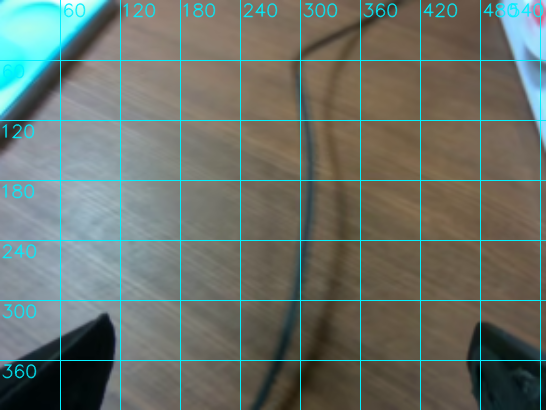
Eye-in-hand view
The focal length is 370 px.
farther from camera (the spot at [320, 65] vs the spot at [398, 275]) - The spot at [320, 65].
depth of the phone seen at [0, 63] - 216 millimeters.
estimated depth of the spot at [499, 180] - 186 millimeters.
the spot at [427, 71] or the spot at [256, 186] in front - The spot at [256, 186].
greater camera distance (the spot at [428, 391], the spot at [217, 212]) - The spot at [217, 212].
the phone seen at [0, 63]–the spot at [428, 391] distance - 274 millimeters.
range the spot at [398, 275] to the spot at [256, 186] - 79 millimeters.
